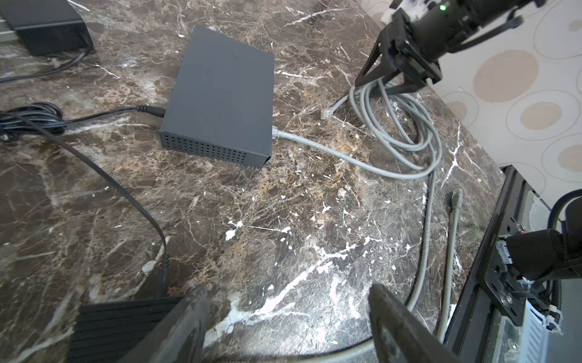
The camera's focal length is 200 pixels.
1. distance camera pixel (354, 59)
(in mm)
~426 millimeters
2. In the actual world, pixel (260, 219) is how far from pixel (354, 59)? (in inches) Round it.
~15 inches
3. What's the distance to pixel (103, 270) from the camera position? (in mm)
~145 millimeters
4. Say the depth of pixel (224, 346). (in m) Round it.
~0.15 meters
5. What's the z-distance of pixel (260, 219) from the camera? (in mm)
~205 millimeters
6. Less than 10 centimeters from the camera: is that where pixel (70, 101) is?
No
